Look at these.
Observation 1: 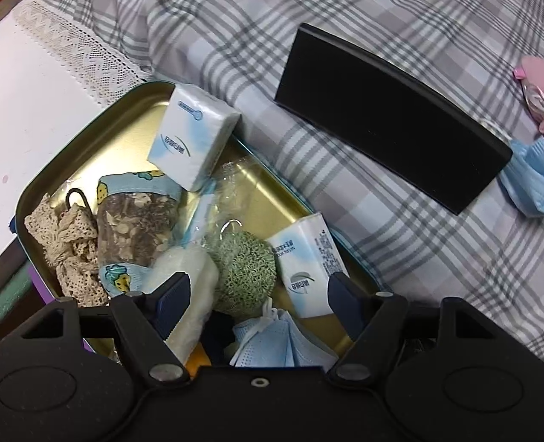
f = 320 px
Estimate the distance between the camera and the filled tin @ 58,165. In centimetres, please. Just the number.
23.6

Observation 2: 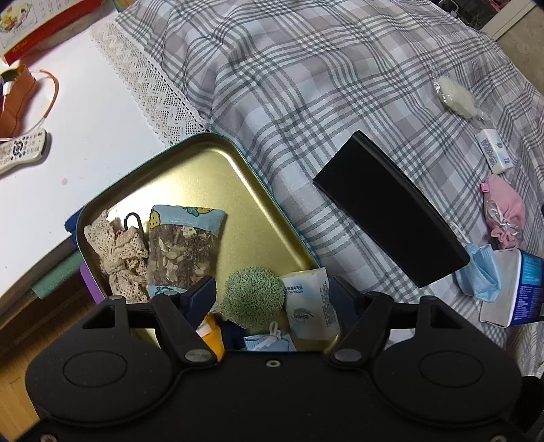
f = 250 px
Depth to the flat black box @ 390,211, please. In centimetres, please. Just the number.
20.5

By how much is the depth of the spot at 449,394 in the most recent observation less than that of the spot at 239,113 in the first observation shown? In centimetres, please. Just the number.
19.5

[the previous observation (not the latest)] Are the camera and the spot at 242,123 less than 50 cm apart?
yes

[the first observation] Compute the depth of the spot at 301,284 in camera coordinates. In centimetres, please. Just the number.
23.1

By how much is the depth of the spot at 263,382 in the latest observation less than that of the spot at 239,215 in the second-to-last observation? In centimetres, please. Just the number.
21.6

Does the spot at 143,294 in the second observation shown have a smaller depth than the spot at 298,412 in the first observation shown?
no

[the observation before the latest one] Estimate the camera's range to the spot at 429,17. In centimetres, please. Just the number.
24.8

